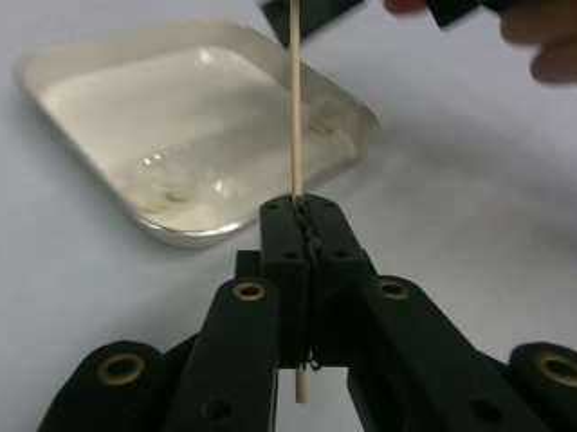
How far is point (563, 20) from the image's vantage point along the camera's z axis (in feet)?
0.542

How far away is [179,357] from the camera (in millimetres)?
63

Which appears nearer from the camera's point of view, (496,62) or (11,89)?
(11,89)

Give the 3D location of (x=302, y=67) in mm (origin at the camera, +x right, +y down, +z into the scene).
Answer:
(8, -93, 244)

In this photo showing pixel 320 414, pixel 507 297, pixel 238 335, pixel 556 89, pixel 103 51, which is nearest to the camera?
pixel 238 335

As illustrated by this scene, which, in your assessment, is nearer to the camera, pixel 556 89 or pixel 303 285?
pixel 303 285

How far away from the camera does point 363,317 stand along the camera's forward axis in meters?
0.071

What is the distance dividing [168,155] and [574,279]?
21.3 cm

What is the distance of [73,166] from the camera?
174mm

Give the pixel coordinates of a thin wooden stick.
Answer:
(294, 108)

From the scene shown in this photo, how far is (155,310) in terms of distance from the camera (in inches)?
5.51

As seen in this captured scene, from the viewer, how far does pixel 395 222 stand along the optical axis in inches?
7.93

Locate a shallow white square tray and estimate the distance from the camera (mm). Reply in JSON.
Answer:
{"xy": [143, 189], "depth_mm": 172}

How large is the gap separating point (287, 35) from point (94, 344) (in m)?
0.145

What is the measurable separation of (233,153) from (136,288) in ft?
0.293

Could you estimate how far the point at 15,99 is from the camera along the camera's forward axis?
0.193 metres

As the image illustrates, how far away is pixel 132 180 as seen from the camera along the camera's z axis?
0.174m

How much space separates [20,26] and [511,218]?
32.1cm

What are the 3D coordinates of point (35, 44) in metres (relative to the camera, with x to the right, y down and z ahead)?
(-0.157, -0.107, 0.228)
